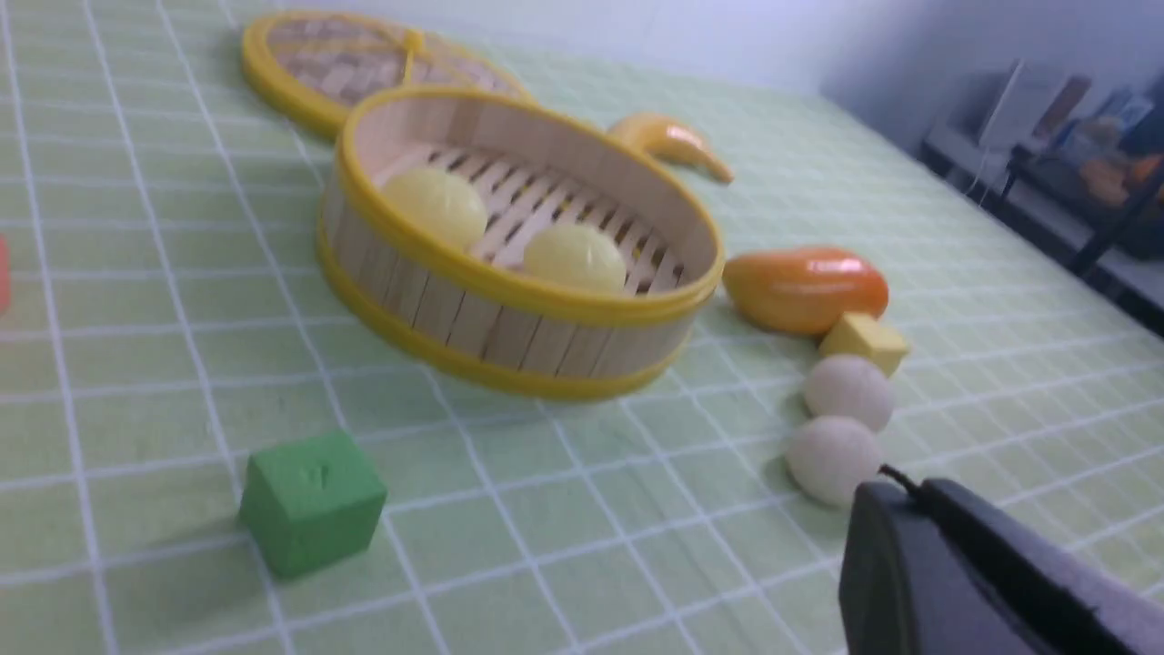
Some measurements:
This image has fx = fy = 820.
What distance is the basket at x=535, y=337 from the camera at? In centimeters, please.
roughly 37.5 centimeters
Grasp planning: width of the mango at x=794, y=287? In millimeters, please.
roughly 59 millimeters
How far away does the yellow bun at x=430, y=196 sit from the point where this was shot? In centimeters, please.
roughly 40.8 centimeters
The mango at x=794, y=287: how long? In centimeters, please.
roughly 10.9 centimeters
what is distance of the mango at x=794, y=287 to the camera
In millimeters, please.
roughly 524 millimeters
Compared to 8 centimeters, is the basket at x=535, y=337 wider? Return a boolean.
true
